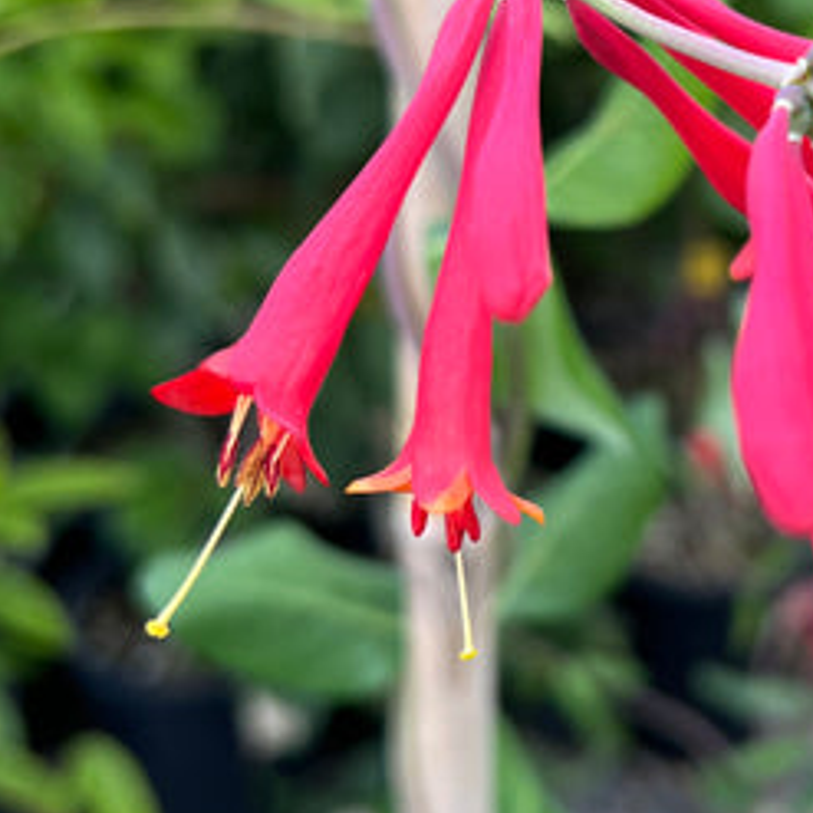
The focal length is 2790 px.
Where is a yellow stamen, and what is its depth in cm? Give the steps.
Location: (195, 567)
Edges: (156, 636), (241, 492)
Apparent span = sqrt((241 - 156)^2 + (636 - 492)^2) = 167 px
True span: about 1.6 cm
Depth = focal length * true span / apparent span = 2790 * 1.6 / 167 = 26.7 cm
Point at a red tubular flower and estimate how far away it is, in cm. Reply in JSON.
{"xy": [478, 278], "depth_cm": 22.6}
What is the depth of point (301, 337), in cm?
23.7
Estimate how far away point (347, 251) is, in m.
0.237
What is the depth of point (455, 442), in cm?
23.7
